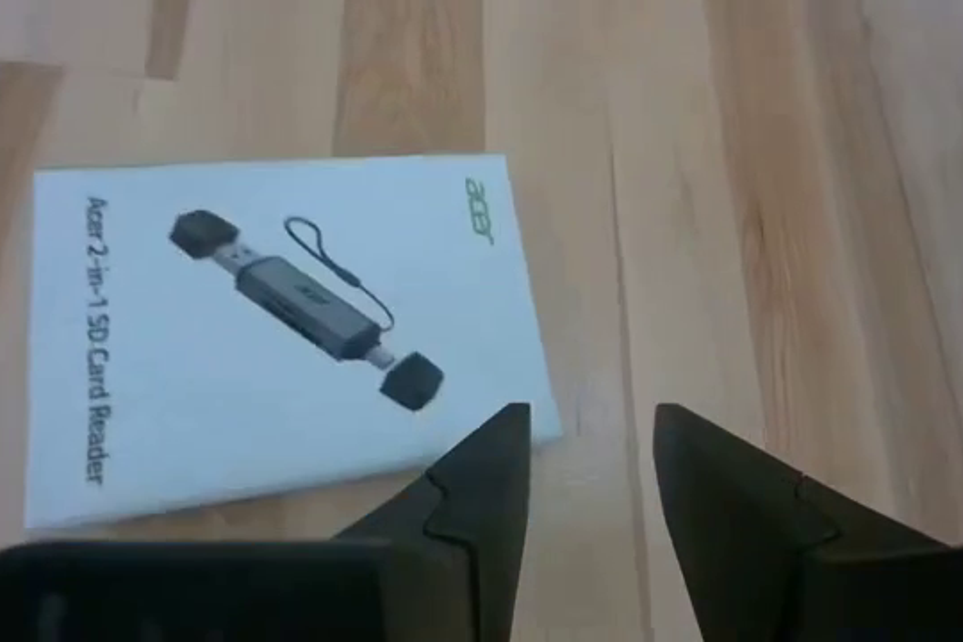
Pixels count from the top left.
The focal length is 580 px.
camera to the white flat printed card-reader box distance pls
Give it in centimetres. Roughly is fine. The camera is 14 centimeters from the white flat printed card-reader box.
the white flat printed card-reader box, width
Give it in centimetres. Roughly is fine. Roughly 8 centimeters.
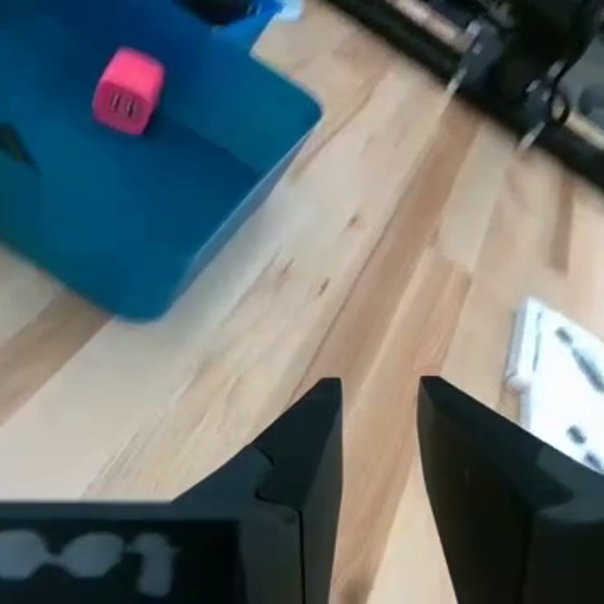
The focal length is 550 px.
camera to the pink block distance pls
Give it in centimetres. Roughly is fine. The camera is 33 centimeters from the pink block.
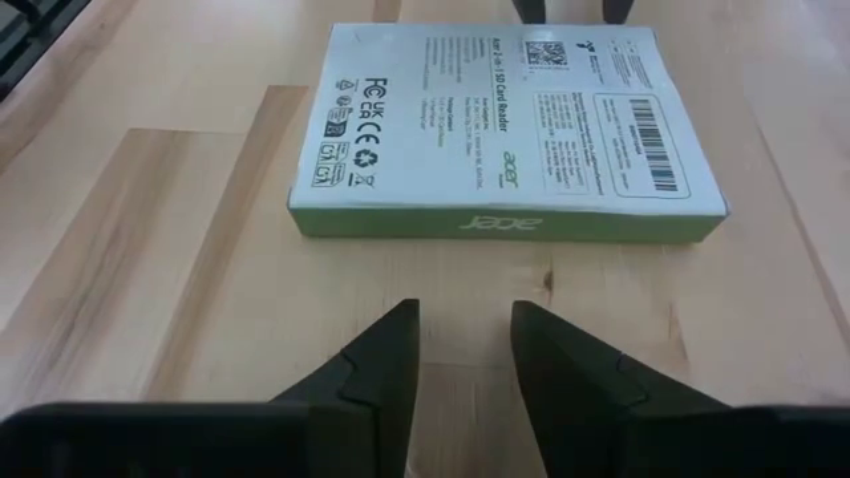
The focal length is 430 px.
camera to the flat white cardboard box distance pls
Give it in centimetres. Roughly is fine. The camera is 12 centimeters from the flat white cardboard box.
